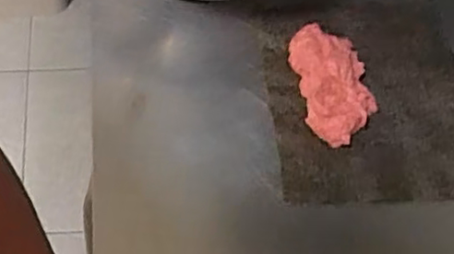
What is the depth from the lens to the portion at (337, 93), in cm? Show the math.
Edges: (308, 24), (348, 145)
True size parallel to the image plane ≈ 11.5 cm
Size in the image = sqrt((348 - 308)^2 + (145 - 24)^2) = 127 px
Focal length ≈ 630 px
Distance from the camera = focal length * true size / size in the image = 630 * 11.5 / 127 = 57.0 cm
